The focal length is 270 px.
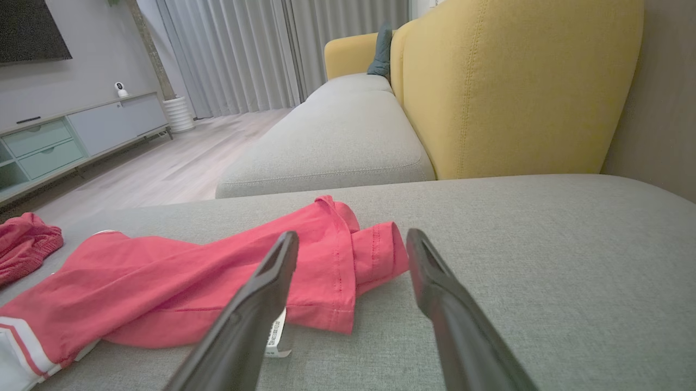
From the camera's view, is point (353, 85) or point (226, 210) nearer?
point (226, 210)

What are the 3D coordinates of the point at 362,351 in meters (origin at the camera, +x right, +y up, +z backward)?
(0.011, -0.102, -0.202)

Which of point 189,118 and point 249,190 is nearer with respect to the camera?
point 249,190

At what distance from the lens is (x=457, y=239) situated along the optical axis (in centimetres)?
29.2

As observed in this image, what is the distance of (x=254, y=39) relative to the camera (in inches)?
129.55

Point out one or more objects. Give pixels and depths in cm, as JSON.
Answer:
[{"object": "garment", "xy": [217, 277], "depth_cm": 23.9}]

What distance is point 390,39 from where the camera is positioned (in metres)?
2.054

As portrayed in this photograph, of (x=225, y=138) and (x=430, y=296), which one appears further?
(x=225, y=138)

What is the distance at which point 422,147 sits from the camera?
70.8 centimetres

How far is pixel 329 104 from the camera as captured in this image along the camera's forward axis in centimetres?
122.9

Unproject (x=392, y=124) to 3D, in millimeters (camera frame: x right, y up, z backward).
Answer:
(143, 299, -856)

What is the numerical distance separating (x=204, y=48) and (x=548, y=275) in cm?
435.7

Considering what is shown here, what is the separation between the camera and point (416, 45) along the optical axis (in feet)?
3.061

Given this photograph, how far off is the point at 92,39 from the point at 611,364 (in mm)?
3810

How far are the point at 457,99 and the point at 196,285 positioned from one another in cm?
52.2

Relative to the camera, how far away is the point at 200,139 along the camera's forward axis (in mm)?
2723

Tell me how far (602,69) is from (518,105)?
5.43 inches

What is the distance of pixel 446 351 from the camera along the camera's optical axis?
0.230 feet
